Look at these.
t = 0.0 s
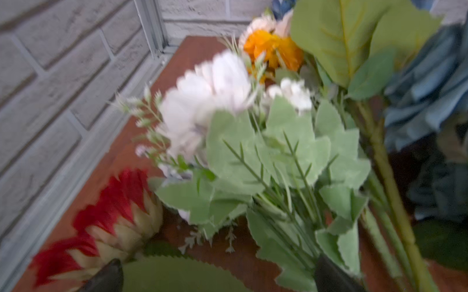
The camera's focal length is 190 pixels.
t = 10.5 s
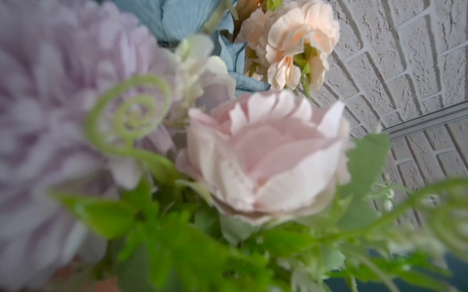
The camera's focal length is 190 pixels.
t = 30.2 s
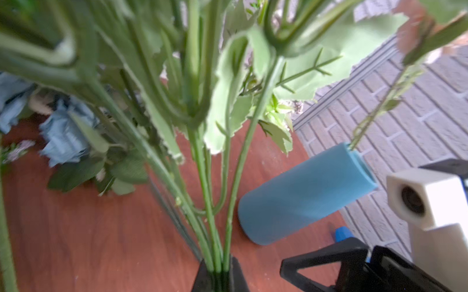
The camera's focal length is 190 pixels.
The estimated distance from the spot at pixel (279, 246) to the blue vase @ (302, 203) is 15.7 cm.
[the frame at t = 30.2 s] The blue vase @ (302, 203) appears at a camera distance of 30.4 cm.
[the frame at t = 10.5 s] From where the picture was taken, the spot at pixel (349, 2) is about 34.4 cm away.
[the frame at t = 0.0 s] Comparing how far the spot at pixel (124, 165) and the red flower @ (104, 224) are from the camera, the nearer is the red flower @ (104, 224).
